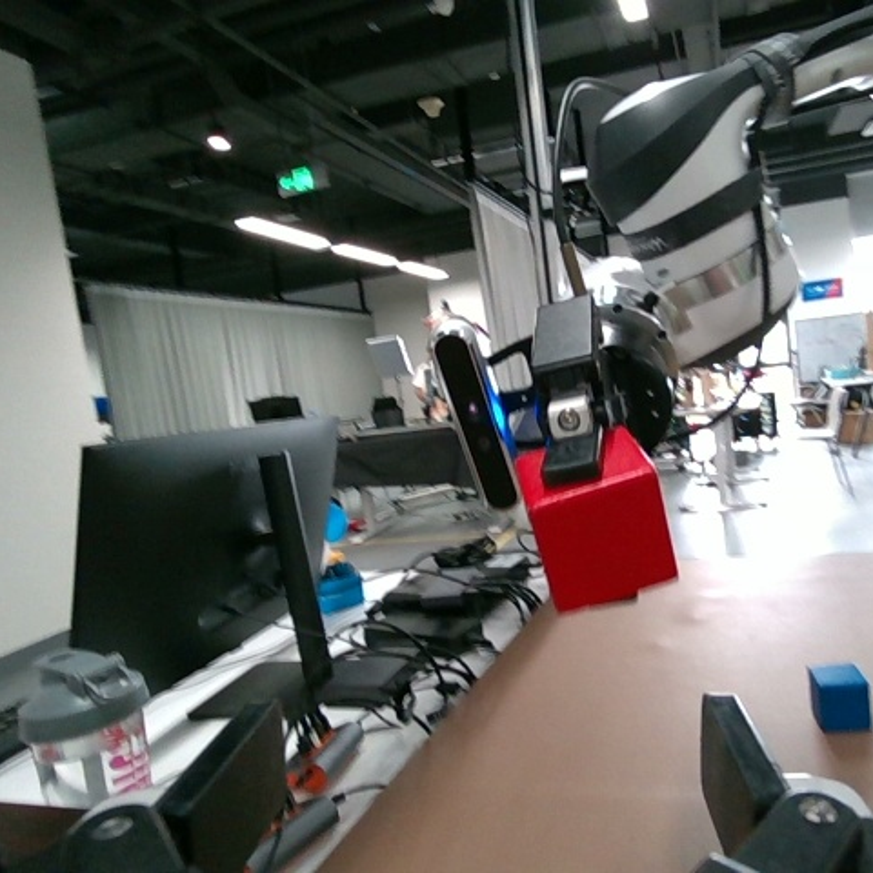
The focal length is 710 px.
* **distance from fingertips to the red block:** 5.0 inches.
